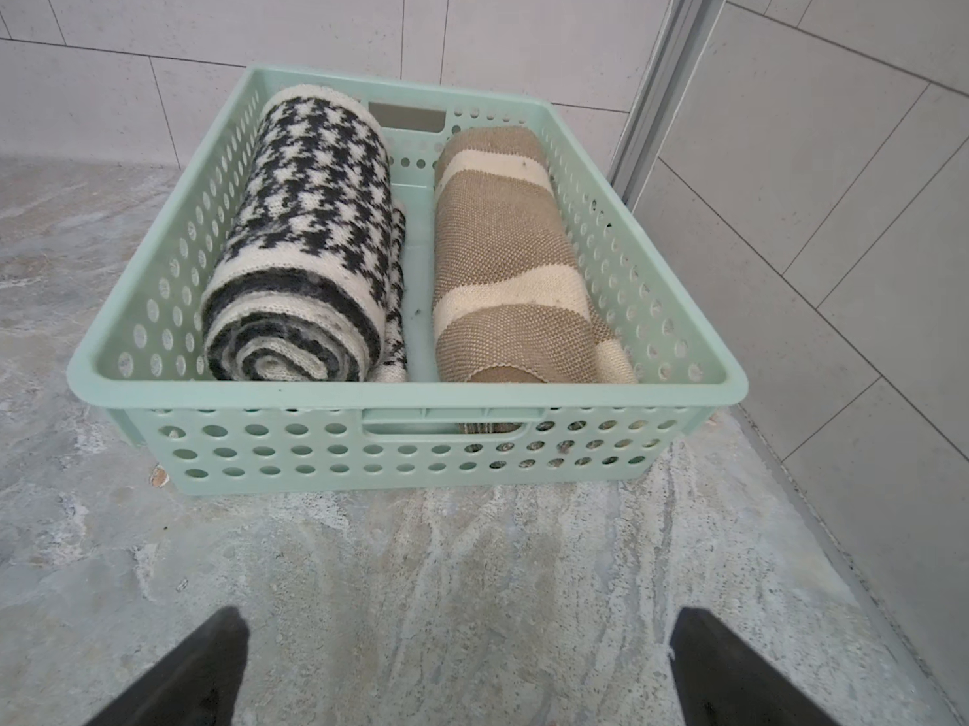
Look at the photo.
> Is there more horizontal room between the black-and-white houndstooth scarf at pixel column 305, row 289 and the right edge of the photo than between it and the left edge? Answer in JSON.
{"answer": "yes"}
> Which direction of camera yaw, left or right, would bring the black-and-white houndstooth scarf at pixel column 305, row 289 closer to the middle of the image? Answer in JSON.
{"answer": "left"}
